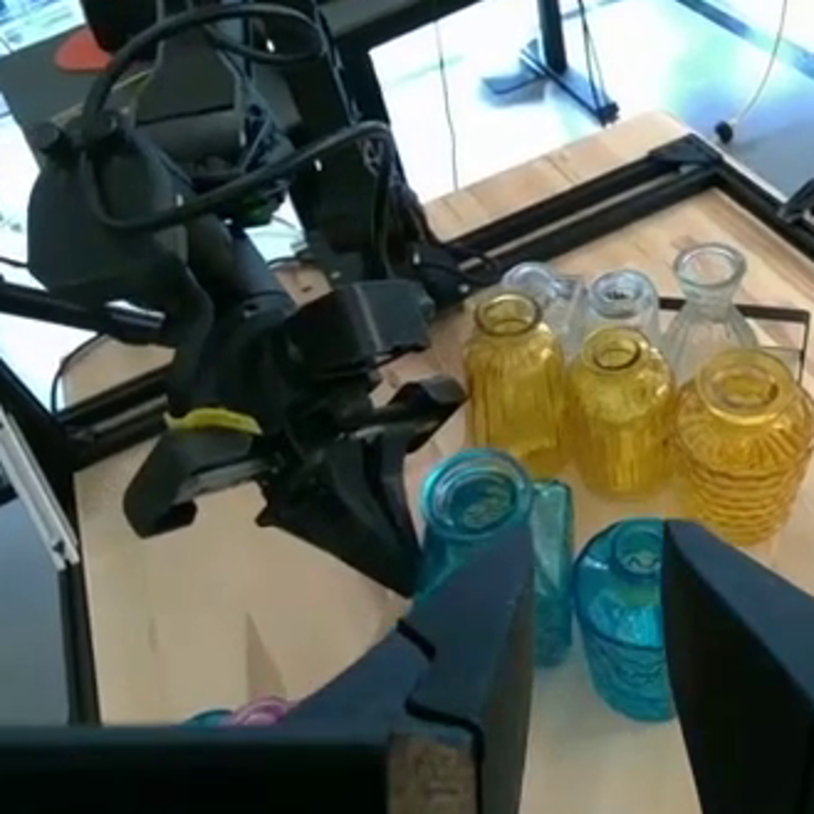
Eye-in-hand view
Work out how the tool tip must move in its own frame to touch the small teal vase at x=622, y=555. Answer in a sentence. The gripper should go 3.2 centimetres right, 11.8 centimetres down and 20.4 centimetres forward.
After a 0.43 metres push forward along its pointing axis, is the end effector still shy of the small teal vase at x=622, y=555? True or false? False
